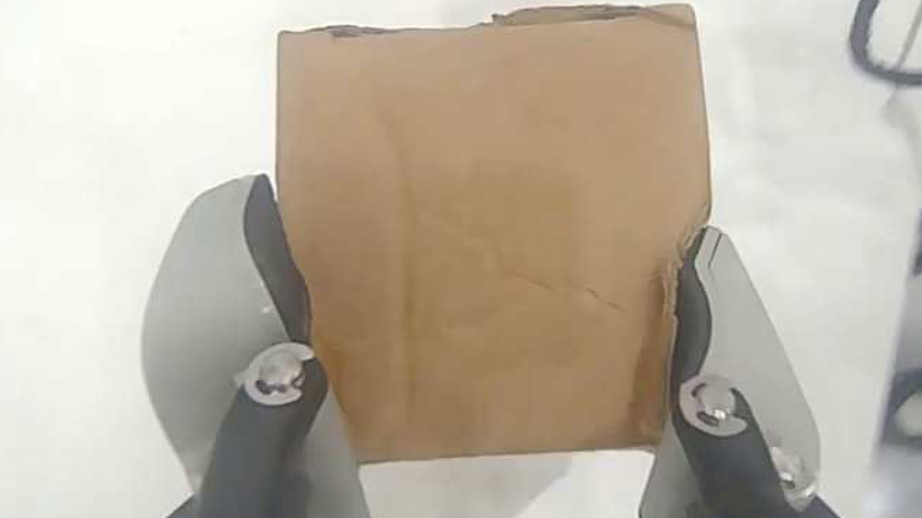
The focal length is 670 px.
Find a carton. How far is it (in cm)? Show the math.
Location: (493, 180)
Edges: (483, 23), (508, 454)
Size in pixels = √((508 - 483)² + (454 - 23)²) = 432 px
Real size ≈ 8.1 cm
Distance from the camera = focal length · real size / size in pixels = 670 · 8.1 / 432 = 12.6 cm
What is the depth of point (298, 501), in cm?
7.8
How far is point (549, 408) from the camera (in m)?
0.12
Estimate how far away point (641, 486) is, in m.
0.24
